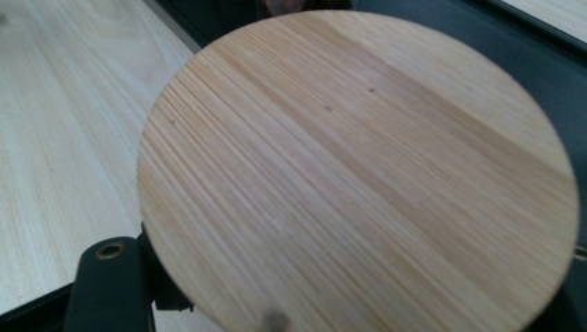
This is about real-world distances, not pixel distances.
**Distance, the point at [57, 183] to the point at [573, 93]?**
It's about 12.7 inches.

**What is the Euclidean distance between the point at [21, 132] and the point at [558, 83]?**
Looks like 13.8 inches.

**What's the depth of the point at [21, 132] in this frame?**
That's 7.5 inches.

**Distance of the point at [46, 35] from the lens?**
Somewhere near 9.3 inches.

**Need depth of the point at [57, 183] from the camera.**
That's 6.7 inches.

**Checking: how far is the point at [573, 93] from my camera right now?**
I'd estimate 7.6 inches.

